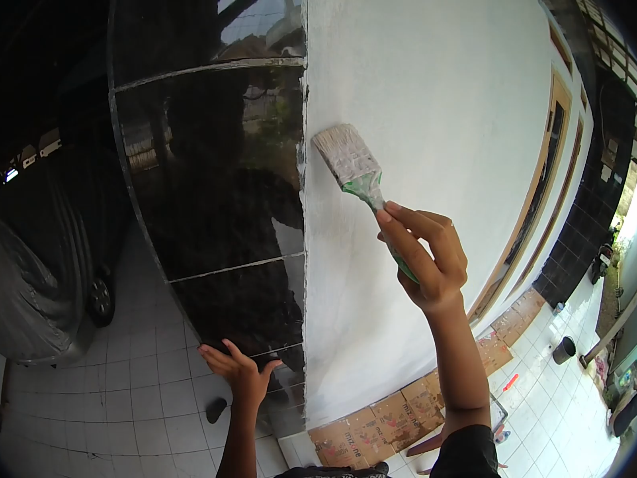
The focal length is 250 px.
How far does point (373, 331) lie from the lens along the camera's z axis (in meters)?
0.599

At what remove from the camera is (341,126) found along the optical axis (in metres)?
0.253

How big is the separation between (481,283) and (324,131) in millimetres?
941

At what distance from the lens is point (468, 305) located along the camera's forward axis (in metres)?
0.904

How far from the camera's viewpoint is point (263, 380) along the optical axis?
44.3 cm

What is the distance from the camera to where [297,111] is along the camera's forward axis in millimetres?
235

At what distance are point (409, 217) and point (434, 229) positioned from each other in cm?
2.7

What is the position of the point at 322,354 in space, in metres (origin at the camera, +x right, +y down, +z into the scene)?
(0.012, 0.288, 0.566)

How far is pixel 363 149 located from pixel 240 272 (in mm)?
225

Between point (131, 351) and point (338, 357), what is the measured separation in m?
2.079

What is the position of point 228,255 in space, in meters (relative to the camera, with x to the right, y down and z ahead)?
(-0.116, 0.022, 0.301)

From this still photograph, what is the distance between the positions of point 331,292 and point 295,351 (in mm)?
187

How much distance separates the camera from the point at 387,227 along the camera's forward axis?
0.720 ft

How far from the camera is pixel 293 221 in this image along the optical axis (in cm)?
31.3

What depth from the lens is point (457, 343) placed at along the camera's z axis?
0.876 feet

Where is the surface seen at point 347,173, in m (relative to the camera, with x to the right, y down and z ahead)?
(0.030, -0.066, 0.240)

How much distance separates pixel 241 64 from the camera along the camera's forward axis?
7.21 inches

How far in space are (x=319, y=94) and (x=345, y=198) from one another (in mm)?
143
